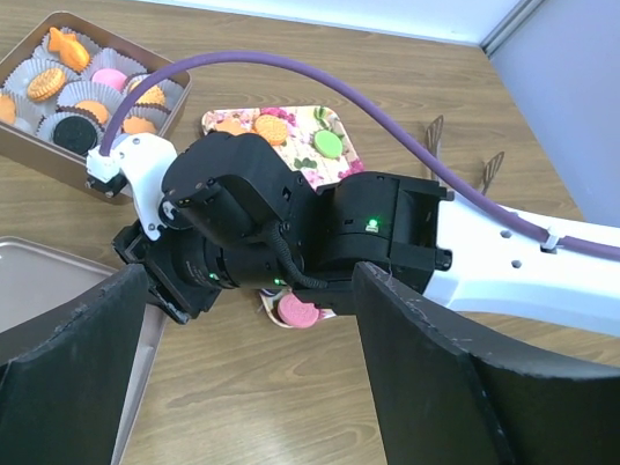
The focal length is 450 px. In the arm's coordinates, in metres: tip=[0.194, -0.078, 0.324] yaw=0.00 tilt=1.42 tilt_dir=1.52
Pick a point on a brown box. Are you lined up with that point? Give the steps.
Brown box: at (9, 141)
Going straight down, the gripper lands at: (144, 409)
Error right in the picture ≈ -0.169 m
Error up in the picture ≈ 0.243 m
Picture right, in the arm's axes = (cos(yaw), sin(yaw)) = (cos(0.00), sin(0.00)) = (1.000, 0.000)
Picture up, in the arm's axes = (-sin(yaw), cos(yaw)) = (0.000, 1.000)
Move = error right × picture right + error up × picture up = -0.169 × (1.000, 0.000) + 0.243 × (0.000, 1.000) = (-0.169, 0.243) m
Target = tip + move = (0.194, -0.078) + (-0.169, 0.243) = (0.025, 0.165) m
Distance to move = √((-0.169)² + 0.243²) = 0.296 m
Lined up (within 0.02 m)? 0.296 ≥ 0.02, so no
